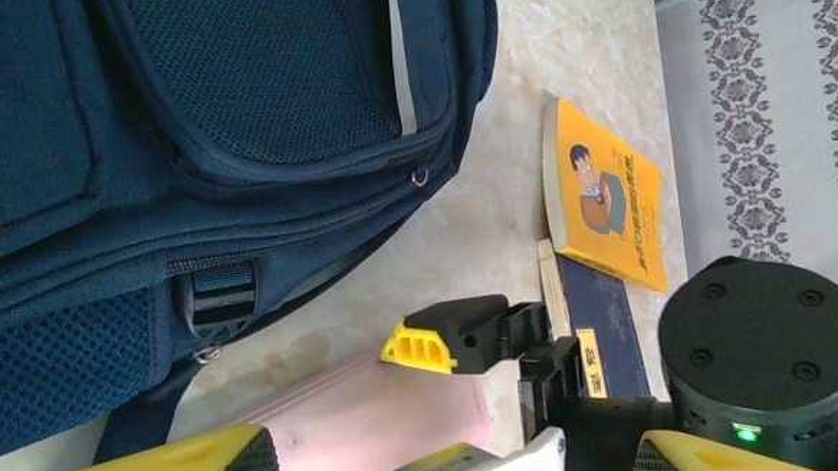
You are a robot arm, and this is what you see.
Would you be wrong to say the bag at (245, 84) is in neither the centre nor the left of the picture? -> Yes
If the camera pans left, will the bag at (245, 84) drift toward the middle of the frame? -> Yes
